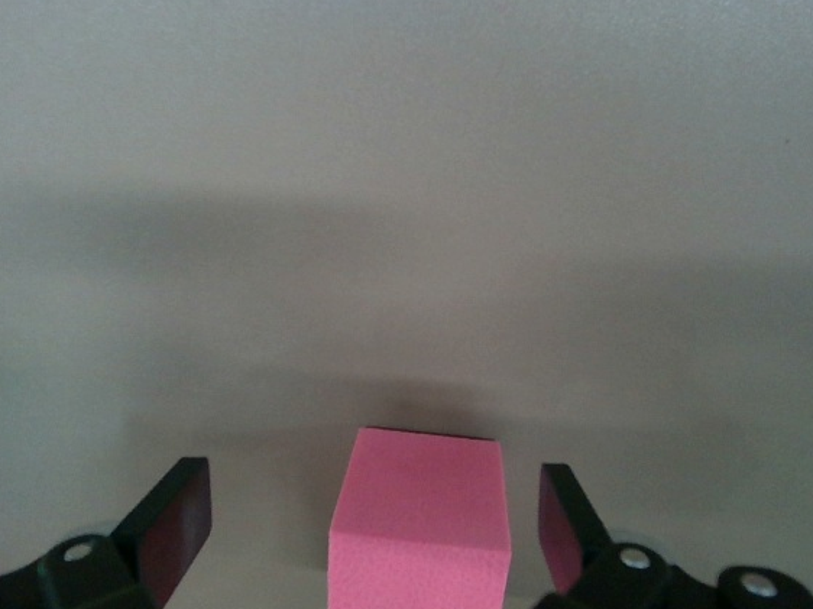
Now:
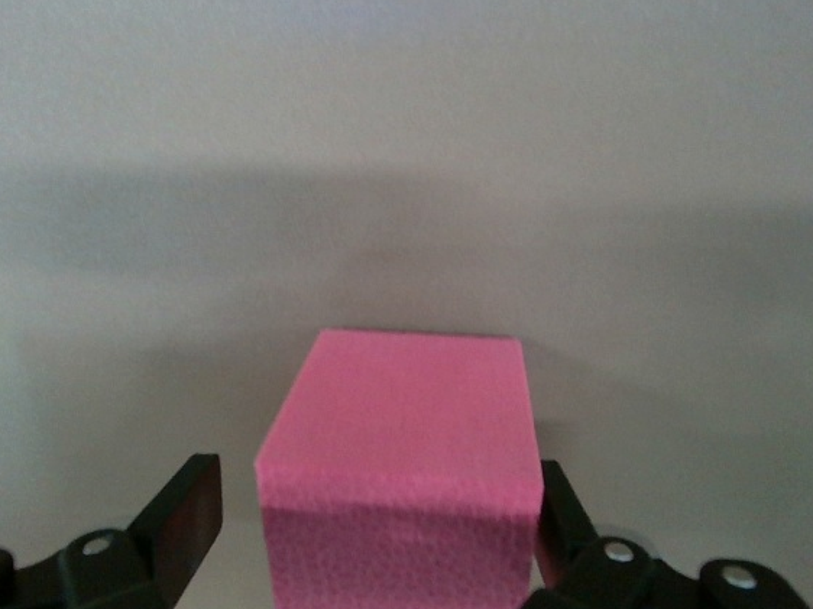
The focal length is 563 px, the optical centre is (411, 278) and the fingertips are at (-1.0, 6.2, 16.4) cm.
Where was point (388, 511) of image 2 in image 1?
[412, 570]
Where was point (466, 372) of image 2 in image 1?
[463, 465]
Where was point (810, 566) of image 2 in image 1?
out of view
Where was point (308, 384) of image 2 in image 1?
[356, 475]
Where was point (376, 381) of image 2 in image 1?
[402, 474]
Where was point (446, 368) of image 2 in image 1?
[448, 463]
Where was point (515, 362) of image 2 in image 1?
[496, 460]
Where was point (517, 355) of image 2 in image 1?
[497, 453]
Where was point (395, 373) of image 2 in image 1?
[414, 468]
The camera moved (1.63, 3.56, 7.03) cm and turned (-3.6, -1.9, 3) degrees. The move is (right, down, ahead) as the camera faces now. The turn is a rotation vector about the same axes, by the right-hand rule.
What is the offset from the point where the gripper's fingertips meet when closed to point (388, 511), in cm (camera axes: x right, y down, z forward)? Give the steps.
Same point in image 1: (412, 570)
Lens distortion: small
With the camera's turn undone = (412, 570) rotated by (3.6, 1.9, -3) degrees = (444, 526)
Parallax in x = 444 - 388 = 56 px
Pixels from centre = 444 - 411 = 33 px
Depth = (focal length * move right - pixels from centre * move ahead) / parallax = (563 * 1.63 - 33 * 7.03) / 56 = (917.69 - 231.99) / 56 = 685.7 / 56 = 12.2 cm
Right of the camera = (x - centre x) * depth / focal length = (388 - 411) * 12.2 / 563 = -0.5 cm
Down from the camera = (y - centre y) * depth / focal length = (511 - 278) * 12.2 / 563 = 5.0 cm
From the fingertips = (right, down, depth) - fingertips = (-0.5, 5.0, 12.2) - (-1.0, 6.2, 16.4) = (0.5, -1.2, -4.2) cm
Between the fingers? maybe
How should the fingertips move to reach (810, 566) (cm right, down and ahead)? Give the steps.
Same point in image 1: out of view, so can't triangulate
Estimated depth ~ 19.0 cm
Right of the camera ~ 13.6 cm
Down from the camera ~ 9.8 cm
From the fingertips = (right, down, depth) - fingertips = (13.6, 9.8, 19.0) - (-1.0, 6.2, 16.4) = (14.6, 3.6, 2.6) cm
Between the fingers? no
